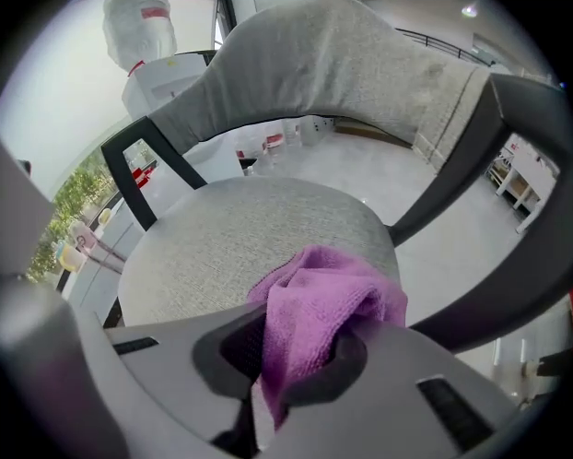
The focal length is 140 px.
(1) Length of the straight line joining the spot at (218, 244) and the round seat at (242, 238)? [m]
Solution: roughly 0.034 meters
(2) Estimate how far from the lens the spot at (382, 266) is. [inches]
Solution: I'd say 5.4 inches.
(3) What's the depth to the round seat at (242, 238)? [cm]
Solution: About 17.7 centimeters from the camera.
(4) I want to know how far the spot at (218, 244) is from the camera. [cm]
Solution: Roughly 17.4 centimeters.
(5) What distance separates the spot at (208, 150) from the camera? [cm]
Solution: It's about 51.7 centimeters away.
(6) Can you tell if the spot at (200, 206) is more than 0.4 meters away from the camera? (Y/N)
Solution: N.
